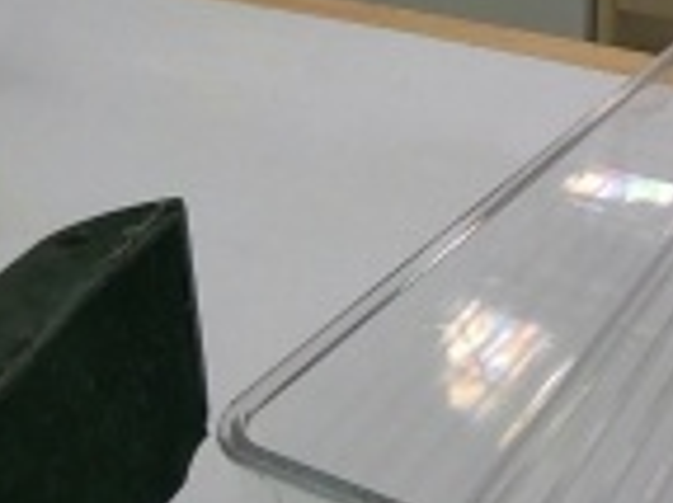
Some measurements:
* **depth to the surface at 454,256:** 19.8 cm
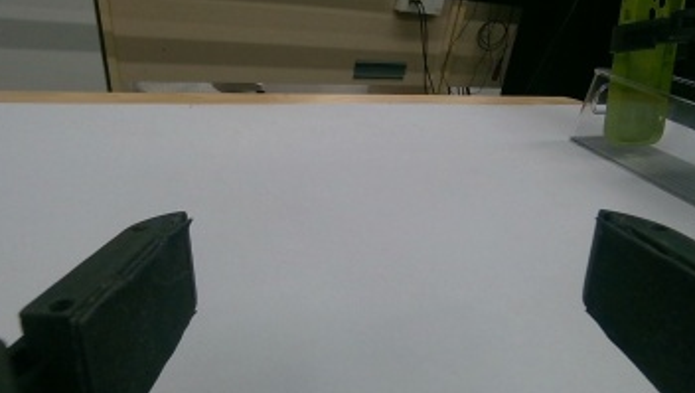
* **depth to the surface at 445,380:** 17.0 cm
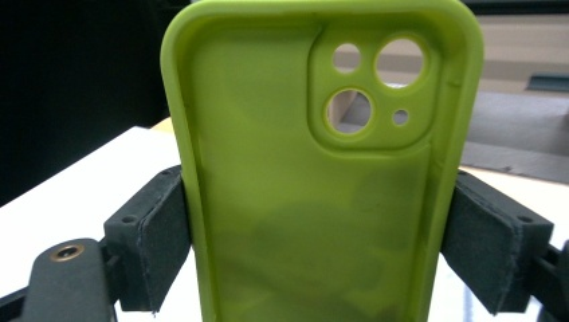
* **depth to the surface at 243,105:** 7.3 cm
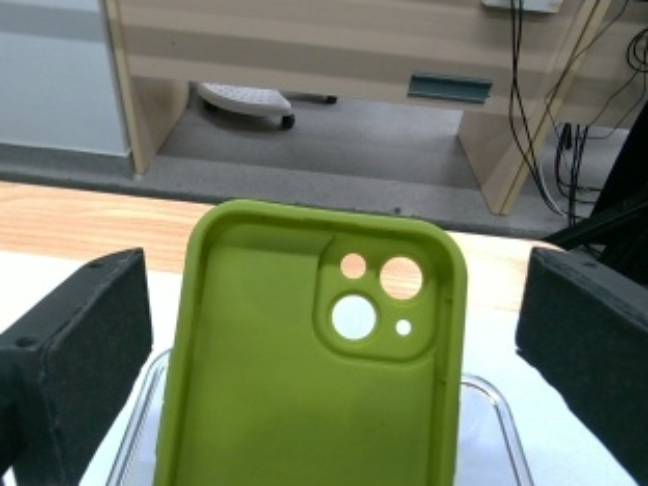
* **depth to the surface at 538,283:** 9.8 cm
